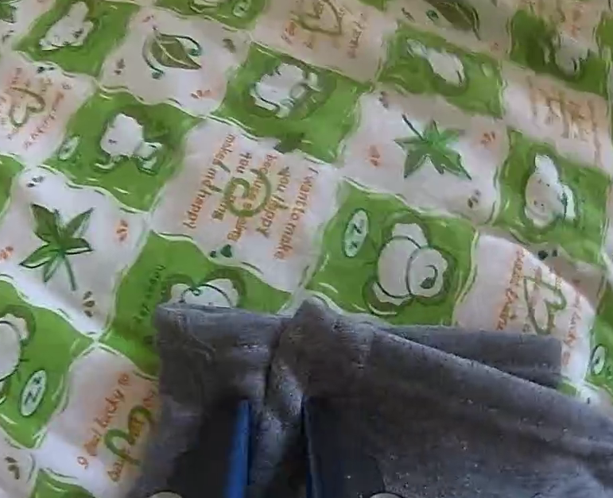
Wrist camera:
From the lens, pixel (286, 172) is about 17 cm away.
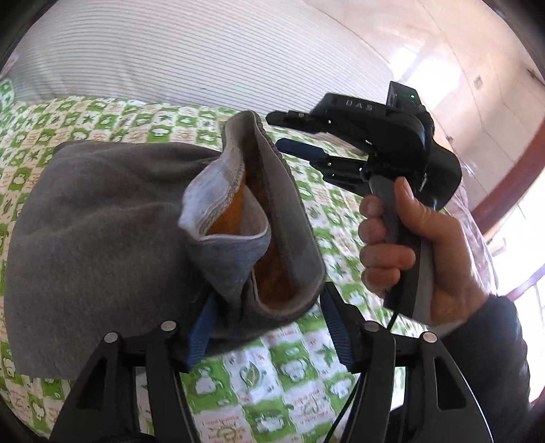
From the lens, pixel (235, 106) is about 43 cm away.
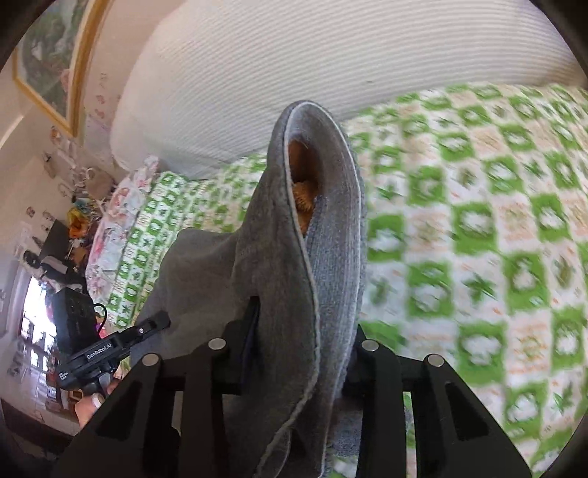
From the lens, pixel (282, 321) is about 8 cm away.
